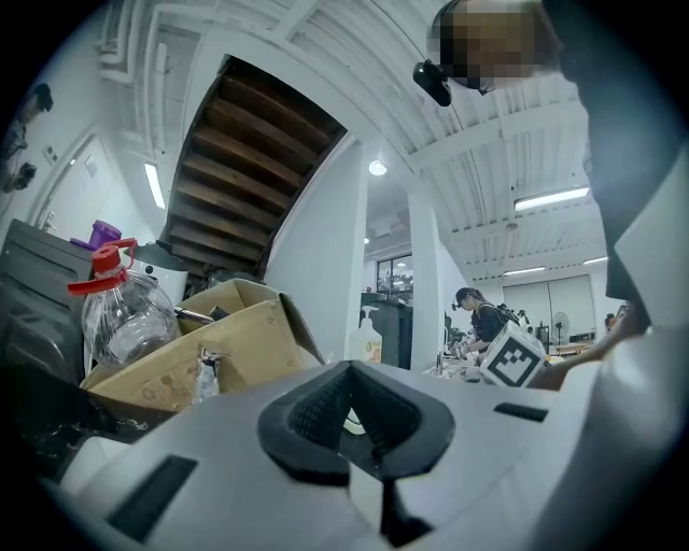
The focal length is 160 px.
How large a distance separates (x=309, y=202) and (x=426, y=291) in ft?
5.172

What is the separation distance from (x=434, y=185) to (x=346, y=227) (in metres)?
1.684

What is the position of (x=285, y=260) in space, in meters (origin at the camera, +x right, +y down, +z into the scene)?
(-0.703, -0.172, 1.769)

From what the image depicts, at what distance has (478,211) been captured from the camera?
84.80 inches

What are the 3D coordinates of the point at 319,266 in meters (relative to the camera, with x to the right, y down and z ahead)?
(-0.213, -0.073, 1.193)

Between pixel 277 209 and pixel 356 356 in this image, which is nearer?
pixel 356 356

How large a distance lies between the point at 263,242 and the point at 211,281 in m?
0.933

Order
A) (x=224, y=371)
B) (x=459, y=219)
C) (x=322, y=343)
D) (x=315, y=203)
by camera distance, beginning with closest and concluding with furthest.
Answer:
(x=224, y=371)
(x=322, y=343)
(x=315, y=203)
(x=459, y=219)

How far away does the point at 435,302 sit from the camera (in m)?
1.323

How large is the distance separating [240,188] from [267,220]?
46.6 centimetres

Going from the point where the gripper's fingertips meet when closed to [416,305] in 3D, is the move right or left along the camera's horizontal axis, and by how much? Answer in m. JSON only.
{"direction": "right", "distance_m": 0.635}

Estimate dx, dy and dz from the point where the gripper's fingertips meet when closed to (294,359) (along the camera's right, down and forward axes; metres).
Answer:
(-0.141, 0.156, 0.257)

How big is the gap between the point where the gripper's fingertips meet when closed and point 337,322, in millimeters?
809

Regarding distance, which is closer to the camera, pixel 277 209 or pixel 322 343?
pixel 322 343

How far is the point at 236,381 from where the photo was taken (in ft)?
0.898

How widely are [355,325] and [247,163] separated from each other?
176.1 cm

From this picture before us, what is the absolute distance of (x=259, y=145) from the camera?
119.6 cm

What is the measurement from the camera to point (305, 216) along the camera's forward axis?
1.711 meters

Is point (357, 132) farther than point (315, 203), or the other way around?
point (315, 203)

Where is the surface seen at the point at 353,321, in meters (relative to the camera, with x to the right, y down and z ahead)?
(0.032, 0.248, 0.868)

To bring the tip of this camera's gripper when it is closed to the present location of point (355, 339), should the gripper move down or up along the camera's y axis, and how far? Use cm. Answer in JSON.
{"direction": "down", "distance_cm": 14.3}

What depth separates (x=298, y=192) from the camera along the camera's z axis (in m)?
1.617

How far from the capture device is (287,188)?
160.9 cm

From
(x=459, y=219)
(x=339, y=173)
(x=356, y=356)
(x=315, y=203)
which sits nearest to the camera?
(x=356, y=356)

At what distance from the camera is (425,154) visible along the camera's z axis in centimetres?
142.3

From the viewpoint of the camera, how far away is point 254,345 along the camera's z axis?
30.7 centimetres

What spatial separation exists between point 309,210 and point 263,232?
0.728 meters
